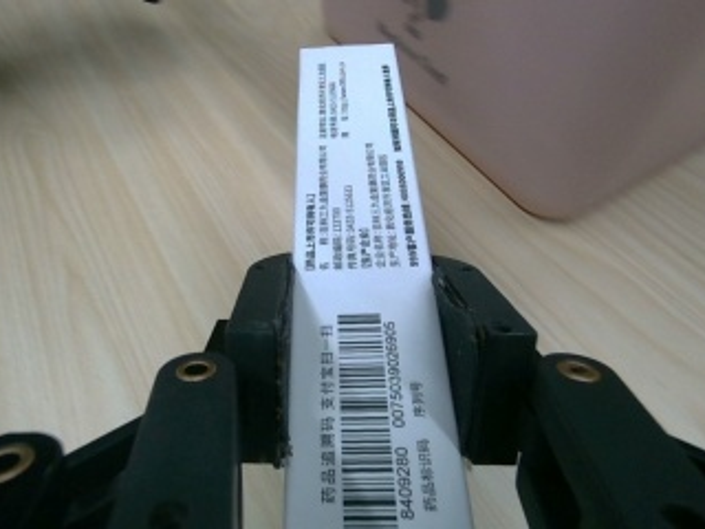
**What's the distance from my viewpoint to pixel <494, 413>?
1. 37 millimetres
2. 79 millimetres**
2.

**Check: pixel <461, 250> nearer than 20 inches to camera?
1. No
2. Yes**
2.

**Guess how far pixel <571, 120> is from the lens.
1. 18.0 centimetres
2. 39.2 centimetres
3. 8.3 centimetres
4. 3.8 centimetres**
1.

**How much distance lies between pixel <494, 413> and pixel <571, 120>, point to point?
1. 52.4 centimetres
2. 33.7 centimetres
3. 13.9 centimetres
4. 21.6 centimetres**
3.

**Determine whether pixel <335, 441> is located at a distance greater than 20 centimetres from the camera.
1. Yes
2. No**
2.

